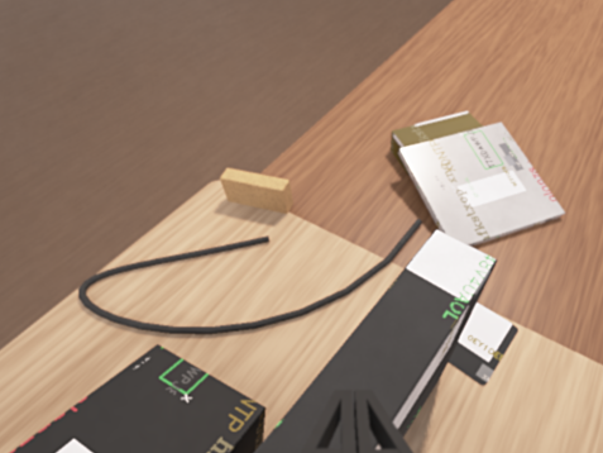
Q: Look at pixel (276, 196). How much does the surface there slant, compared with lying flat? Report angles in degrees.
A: 89
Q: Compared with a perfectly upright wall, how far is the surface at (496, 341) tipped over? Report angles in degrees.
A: 90
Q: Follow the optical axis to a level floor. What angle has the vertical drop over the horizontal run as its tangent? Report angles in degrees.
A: 48
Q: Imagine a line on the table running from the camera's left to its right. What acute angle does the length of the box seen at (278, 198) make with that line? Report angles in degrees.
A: 21
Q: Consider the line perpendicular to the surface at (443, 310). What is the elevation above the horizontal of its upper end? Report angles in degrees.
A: 90
